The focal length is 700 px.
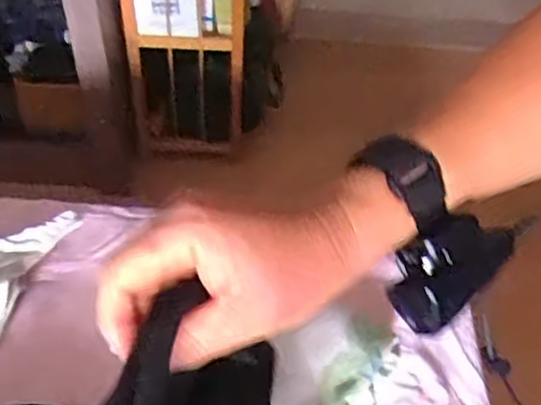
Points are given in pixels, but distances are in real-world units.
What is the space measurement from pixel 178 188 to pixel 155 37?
1.245 feet

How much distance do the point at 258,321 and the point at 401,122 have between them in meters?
1.690

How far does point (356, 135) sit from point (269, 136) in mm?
272

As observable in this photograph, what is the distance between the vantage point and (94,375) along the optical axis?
687 mm

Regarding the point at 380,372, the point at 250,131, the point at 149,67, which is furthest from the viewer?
the point at 250,131

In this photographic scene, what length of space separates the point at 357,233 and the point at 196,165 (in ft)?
4.293

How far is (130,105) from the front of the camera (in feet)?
4.982

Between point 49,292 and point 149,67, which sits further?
point 149,67

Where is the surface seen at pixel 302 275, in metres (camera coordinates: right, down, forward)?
(0.014, 0.033, 0.313)

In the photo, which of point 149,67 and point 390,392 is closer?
point 390,392

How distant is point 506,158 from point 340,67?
59.83 inches

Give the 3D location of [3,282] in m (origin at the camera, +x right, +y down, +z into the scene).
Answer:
(-0.271, 0.082, 0.705)

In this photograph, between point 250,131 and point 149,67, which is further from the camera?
point 250,131

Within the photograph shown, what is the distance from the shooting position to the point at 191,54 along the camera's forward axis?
1445mm

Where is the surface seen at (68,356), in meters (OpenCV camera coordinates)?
(-0.203, 0.156, 0.695)

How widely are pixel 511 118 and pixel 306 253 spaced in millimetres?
136

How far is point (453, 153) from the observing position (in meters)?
0.361

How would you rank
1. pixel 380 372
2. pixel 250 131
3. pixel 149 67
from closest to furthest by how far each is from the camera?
pixel 380 372 < pixel 149 67 < pixel 250 131

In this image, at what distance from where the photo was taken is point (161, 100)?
5.014 feet

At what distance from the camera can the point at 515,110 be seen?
361 mm

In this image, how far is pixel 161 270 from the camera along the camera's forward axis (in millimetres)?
305

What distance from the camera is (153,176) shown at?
1.577 meters

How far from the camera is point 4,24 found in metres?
1.604
